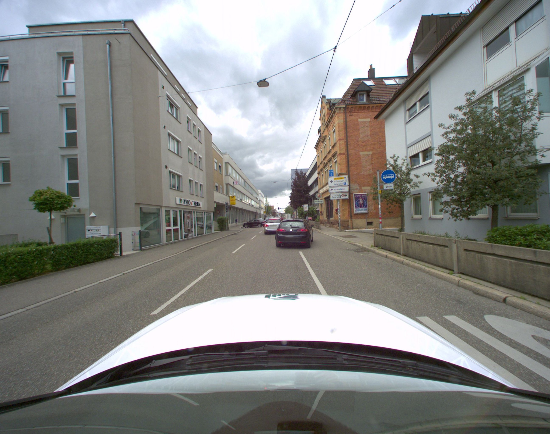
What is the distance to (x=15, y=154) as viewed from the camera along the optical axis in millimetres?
11210

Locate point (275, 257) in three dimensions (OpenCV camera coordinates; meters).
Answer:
(-0.14, 1.55, 7.77)

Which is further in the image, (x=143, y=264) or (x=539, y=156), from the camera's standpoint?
(x=143, y=264)

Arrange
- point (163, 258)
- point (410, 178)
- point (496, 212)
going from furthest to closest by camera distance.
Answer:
point (410, 178) > point (163, 258) > point (496, 212)

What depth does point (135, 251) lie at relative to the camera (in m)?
11.0

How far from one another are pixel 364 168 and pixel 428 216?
950 cm

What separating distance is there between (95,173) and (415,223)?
59.3 ft

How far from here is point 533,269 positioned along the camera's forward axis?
3379 millimetres

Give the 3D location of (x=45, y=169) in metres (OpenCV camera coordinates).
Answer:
(-12.69, -2.46, 11.17)

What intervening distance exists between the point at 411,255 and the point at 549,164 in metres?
4.46

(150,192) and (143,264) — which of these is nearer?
(143,264)

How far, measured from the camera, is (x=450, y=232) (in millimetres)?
9549

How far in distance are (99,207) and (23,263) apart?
6.05 m

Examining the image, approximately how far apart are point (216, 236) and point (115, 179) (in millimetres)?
9051

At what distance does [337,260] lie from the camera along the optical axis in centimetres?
706

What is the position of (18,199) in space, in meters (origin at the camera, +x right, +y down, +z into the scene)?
(-14.09, -0.86, 11.14)

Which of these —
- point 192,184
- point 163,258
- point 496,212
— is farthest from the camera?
point 192,184

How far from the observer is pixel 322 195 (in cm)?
2801

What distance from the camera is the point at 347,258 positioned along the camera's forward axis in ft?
24.9

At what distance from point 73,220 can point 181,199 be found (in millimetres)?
6239

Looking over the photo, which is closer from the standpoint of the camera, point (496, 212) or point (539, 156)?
point (539, 156)

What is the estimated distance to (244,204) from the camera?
53.9 metres

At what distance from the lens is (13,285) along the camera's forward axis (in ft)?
18.1
